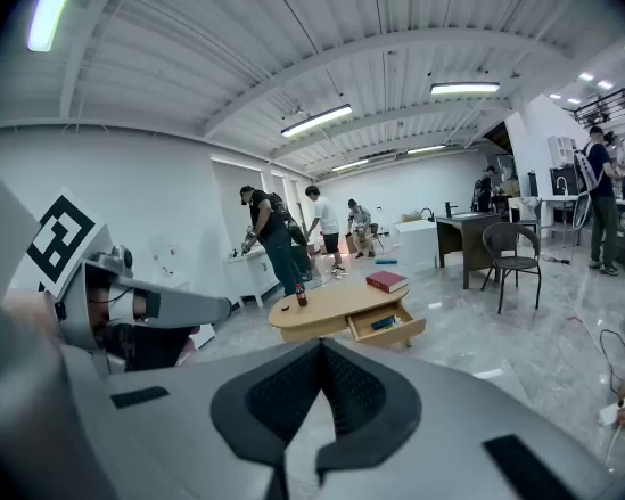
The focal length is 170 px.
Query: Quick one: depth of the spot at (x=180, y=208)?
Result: The depth is 79.6 in.
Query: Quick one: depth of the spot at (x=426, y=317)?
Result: The depth is 51.1 in.
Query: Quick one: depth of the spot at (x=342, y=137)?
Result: The depth is 150.9 in.
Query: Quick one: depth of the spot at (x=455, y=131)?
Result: The depth is 135.0 in.
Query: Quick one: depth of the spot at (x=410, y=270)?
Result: The depth is 96.0 in.
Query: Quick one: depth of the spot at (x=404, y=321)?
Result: The depth is 34.8 in.
